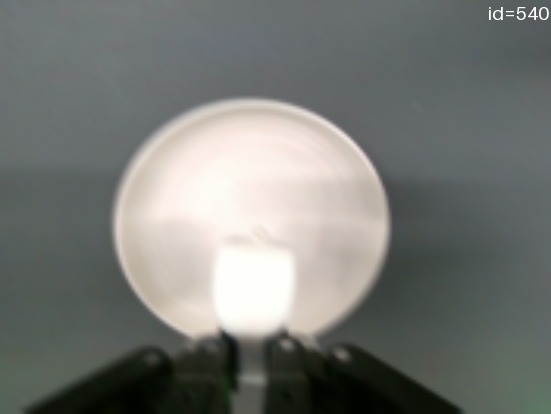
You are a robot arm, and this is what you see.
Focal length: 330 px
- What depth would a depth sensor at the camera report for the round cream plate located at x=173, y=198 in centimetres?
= 25
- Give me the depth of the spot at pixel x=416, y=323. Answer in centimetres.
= 32
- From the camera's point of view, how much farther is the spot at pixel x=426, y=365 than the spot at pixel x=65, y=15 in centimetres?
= 13
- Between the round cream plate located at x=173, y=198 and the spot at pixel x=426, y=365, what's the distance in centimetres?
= 30
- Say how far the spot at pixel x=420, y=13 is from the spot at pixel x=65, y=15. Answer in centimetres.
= 23
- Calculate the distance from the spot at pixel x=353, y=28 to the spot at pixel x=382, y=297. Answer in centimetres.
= 22
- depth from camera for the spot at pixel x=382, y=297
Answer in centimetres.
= 31
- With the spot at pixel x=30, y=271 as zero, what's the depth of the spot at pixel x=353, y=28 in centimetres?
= -4
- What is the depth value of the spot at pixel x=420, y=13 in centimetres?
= 23
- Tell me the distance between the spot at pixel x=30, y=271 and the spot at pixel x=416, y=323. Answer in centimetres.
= 34
